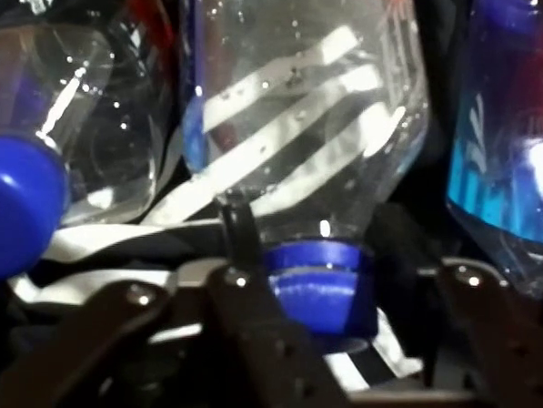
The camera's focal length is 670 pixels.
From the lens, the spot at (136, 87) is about 7 inches away.
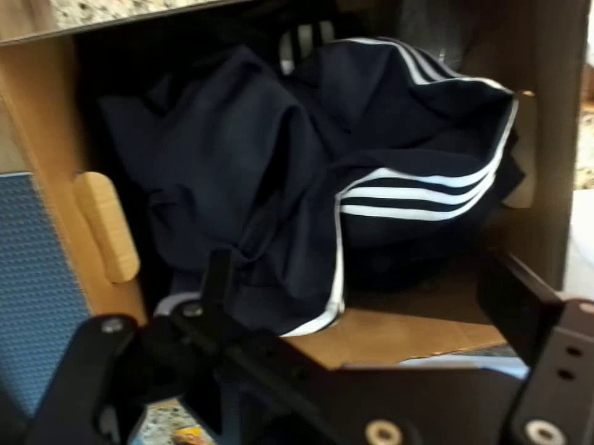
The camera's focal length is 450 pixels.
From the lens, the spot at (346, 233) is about 16 inches away.
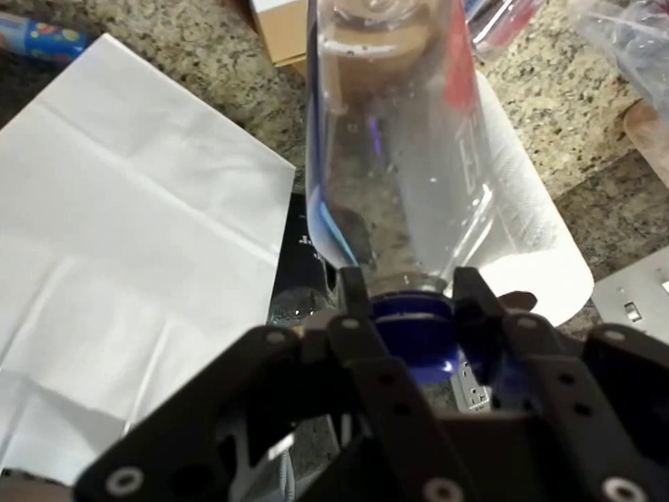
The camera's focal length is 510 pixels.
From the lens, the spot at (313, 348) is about 5 inches away.
